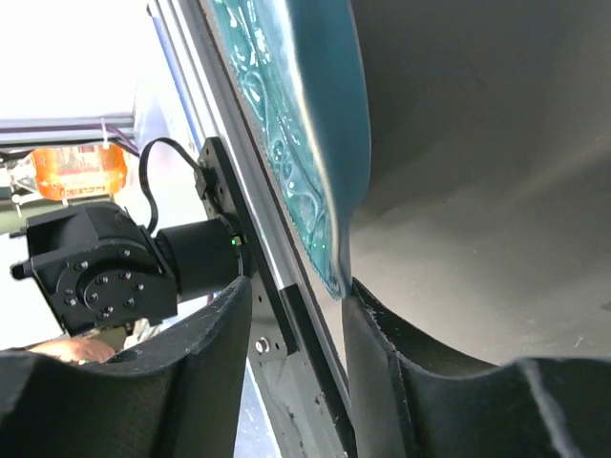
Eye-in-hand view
> Is point (x=547, y=312) in front of point (x=271, y=377), as seen from the camera?
Yes
> Is point (x=314, y=287) in front of point (x=158, y=348), as seen from the camera?
No
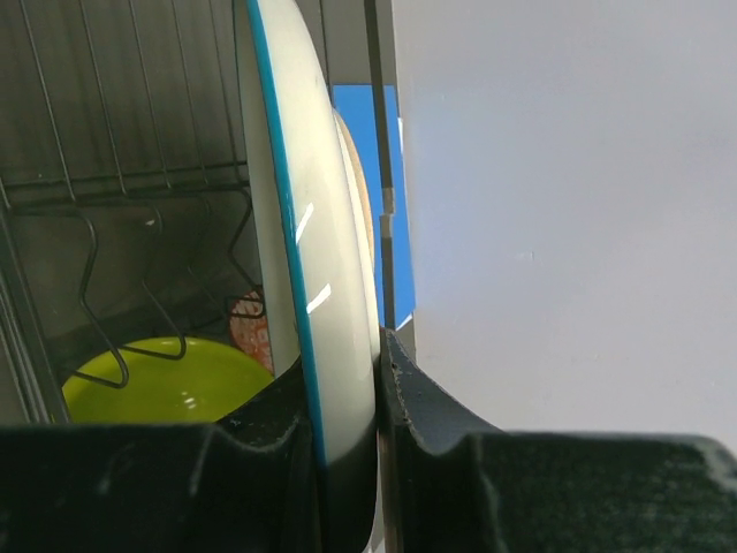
> Is point (x=396, y=263) in front of point (x=576, y=157), as seen from the camera?
No
> Is point (x=431, y=304) in front of point (x=346, y=254), as seen from the camera?
No
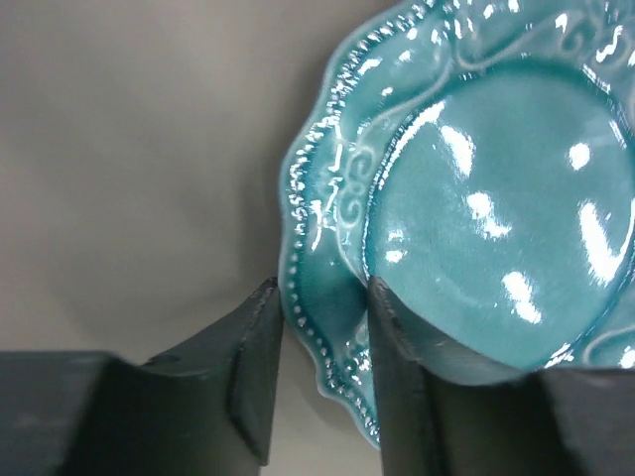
> Is point (x=467, y=364) in front of point (x=196, y=123), as seen from the camera?
Yes
> Is point (x=435, y=39) in front of point (x=235, y=286), as seen from the camera?
Yes
